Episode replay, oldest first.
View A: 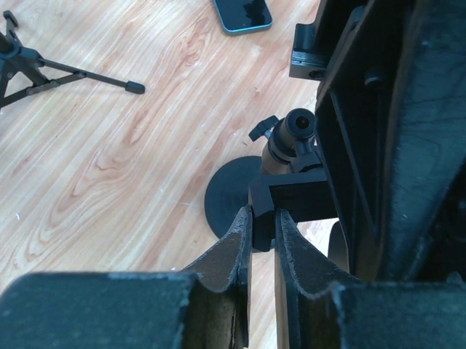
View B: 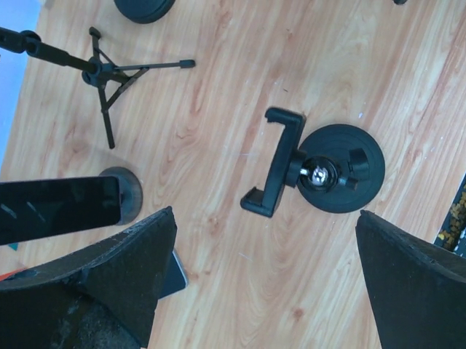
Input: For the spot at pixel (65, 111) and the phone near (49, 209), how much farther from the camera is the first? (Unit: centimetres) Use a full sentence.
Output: The distance from the camera to the spot at pixel (65, 111) minus the distance to the phone near (49, 209) comes out to 15.7 centimetres.
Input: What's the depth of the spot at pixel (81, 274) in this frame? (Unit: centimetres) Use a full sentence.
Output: The distance between the lens and the spot at pixel (81, 274) is 7.8 centimetres.
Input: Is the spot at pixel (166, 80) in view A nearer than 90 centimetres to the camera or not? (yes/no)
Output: Yes.
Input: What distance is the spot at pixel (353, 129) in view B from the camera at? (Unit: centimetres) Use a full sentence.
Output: Looking through the camera, the spot at pixel (353, 129) in view B is about 37.3 centimetres away.
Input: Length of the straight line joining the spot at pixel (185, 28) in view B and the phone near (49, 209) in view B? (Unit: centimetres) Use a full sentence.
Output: The segment joining the spot at pixel (185, 28) in view B and the phone near (49, 209) in view B has a length of 30.6 centimetres.
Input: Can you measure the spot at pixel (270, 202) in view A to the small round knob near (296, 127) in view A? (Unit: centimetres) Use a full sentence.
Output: The actual distance between the spot at pixel (270, 202) in view A and the small round knob near (296, 127) in view A is close to 6.1 centimetres.
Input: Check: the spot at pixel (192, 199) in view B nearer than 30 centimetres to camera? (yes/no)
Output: No.
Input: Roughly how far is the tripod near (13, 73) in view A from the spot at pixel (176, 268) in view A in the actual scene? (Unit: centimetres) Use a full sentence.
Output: The Euclidean distance from the tripod near (13, 73) in view A to the spot at pixel (176, 268) in view A measures 25.9 centimetres.
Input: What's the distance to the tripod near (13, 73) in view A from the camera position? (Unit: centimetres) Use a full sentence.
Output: The estimated depth of the tripod near (13, 73) in view A from the camera is 34.3 centimetres.
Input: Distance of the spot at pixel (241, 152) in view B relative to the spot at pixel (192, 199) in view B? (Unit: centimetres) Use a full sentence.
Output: distance from the spot at pixel (192, 199) in view B to the spot at pixel (241, 152) in view B is roughly 10.2 centimetres
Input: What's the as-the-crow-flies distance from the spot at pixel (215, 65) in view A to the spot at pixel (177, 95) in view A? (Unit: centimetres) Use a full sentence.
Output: The actual distance between the spot at pixel (215, 65) in view A and the spot at pixel (177, 95) in view A is close to 6.6 centimetres.
